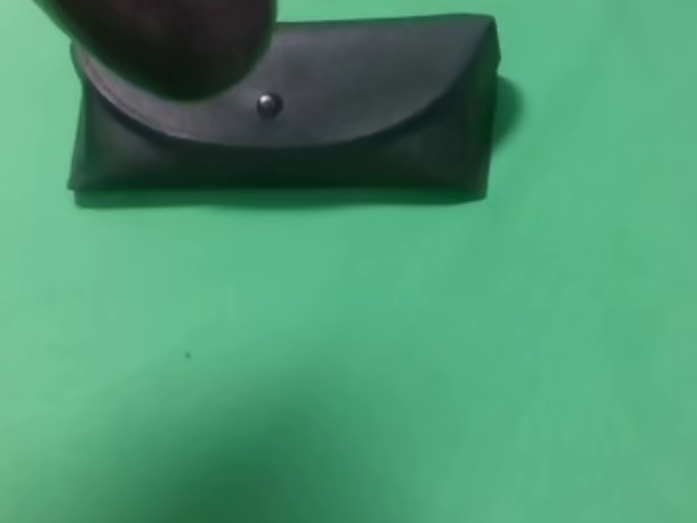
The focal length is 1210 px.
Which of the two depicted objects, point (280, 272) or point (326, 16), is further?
point (326, 16)

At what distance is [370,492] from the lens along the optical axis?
40.2 cm

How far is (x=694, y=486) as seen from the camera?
0.394 metres

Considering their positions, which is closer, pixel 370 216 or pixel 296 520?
pixel 296 520

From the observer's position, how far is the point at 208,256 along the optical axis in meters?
0.468

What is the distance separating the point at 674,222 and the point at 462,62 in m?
0.103

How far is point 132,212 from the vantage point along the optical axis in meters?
0.485

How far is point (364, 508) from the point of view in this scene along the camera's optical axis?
39.9 cm

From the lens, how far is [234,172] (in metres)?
0.478

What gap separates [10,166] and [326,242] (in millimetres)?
139

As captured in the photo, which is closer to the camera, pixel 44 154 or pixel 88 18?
pixel 88 18

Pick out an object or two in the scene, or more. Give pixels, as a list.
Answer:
- black folded glasses case [284,116]

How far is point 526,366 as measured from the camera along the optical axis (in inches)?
16.79

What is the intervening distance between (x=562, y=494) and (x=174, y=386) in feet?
0.456

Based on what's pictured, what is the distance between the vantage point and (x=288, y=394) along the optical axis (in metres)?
0.428

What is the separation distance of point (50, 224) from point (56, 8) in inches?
9.79

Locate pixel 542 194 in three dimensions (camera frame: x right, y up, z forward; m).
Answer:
(0.076, 0.026, 0.474)

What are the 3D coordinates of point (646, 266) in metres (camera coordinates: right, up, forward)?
(0.110, -0.002, 0.449)
